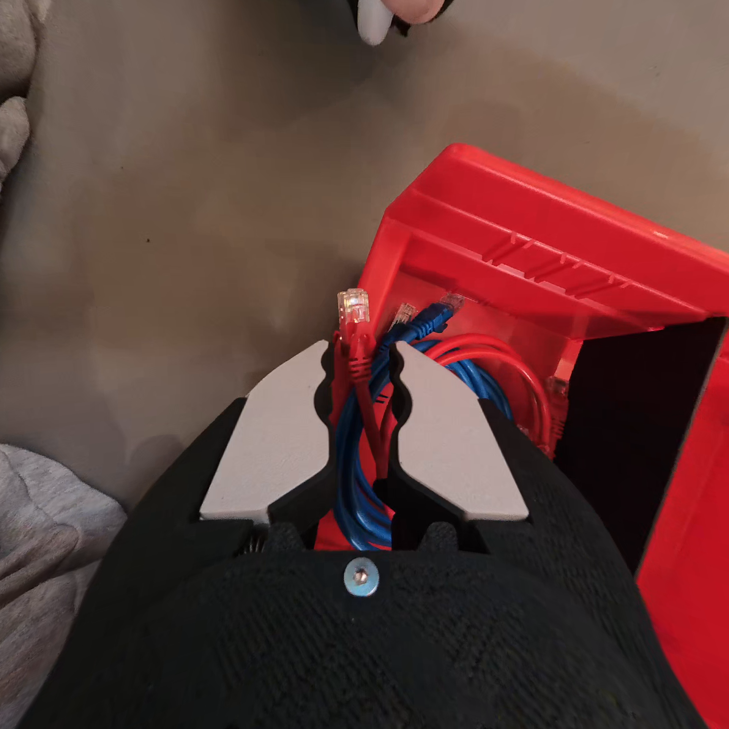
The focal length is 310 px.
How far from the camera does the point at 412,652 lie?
0.042 meters

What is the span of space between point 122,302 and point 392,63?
0.737 feet

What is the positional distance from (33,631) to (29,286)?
21.7 cm

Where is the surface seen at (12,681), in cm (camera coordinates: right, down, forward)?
(-21.7, 19.6, 18.9)

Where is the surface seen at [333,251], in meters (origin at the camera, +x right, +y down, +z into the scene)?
(-0.020, -0.072, 0.196)

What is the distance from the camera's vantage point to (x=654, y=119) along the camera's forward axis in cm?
20.6

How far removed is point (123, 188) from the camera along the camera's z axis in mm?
185

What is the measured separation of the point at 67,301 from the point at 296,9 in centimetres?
22.6

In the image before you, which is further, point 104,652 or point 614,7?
point 614,7

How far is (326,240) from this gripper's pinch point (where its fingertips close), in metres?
0.090

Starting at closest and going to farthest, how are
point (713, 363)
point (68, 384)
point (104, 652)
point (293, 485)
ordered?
point (104, 652) → point (293, 485) → point (713, 363) → point (68, 384)

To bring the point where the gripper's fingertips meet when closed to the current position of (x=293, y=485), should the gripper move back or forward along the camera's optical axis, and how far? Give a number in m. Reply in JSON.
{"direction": "back", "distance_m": 0.076}

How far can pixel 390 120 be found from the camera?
0.194 metres

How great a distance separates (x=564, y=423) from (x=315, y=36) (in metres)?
0.286

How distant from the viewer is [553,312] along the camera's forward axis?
176 mm

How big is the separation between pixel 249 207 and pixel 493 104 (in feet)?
0.560

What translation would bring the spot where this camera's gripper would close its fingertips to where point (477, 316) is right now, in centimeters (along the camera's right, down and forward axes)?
(7.5, -2.4, 5.7)

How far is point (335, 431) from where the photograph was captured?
0.483 feet

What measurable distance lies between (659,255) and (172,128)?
0.840ft

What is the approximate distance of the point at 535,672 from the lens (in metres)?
0.041

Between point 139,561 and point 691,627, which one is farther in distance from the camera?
point 691,627

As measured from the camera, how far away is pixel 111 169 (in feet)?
0.602

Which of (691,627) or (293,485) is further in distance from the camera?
(691,627)

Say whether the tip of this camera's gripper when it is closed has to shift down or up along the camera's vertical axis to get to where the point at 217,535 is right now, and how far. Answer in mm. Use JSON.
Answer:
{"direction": "down", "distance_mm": 41}

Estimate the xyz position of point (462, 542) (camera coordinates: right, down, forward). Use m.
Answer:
(0.021, 0.038, 0.065)

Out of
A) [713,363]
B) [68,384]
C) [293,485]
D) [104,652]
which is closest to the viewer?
[104,652]

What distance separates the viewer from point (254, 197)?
191mm
